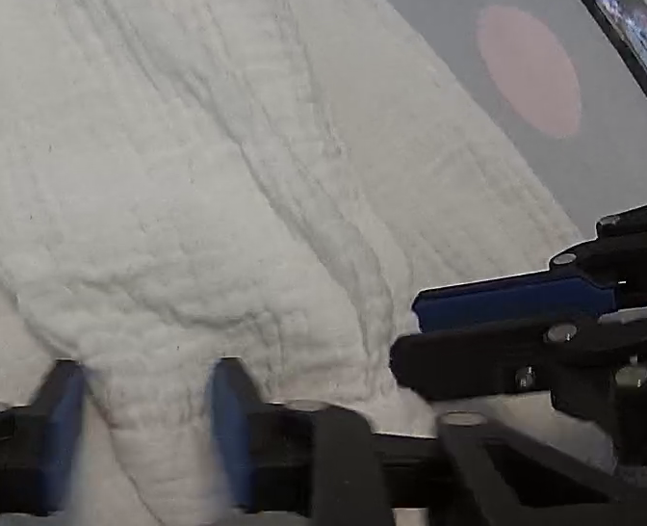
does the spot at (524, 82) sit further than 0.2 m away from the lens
yes
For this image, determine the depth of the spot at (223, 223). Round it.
about 0.17 m
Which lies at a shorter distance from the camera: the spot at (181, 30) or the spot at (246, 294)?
the spot at (246, 294)
